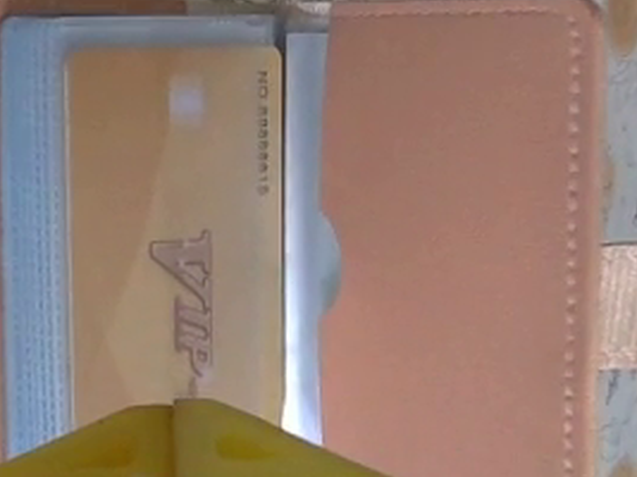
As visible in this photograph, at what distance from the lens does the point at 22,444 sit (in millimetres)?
153

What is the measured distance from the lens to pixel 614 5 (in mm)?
374

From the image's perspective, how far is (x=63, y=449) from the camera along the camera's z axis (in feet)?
0.267

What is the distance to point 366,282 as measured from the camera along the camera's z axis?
16.2cm

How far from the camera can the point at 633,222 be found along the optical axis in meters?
0.409

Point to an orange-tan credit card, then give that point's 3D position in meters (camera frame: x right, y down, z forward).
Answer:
[175, 230], at (-0.023, -0.001, 0.151)

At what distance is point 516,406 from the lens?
16.1 cm

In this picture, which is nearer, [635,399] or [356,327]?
[356,327]

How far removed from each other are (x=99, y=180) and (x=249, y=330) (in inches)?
1.39

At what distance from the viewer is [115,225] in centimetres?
15.0

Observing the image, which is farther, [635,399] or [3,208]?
[635,399]

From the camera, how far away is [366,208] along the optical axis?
0.520 ft

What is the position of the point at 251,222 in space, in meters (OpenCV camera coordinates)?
(-0.011, -0.003, 0.155)

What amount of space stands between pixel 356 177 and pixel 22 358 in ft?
0.206

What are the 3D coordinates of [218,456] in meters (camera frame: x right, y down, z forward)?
(-0.009, 0.019, 0.082)

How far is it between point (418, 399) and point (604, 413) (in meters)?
0.258

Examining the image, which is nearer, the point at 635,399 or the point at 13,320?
the point at 13,320

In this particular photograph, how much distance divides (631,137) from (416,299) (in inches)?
10.50
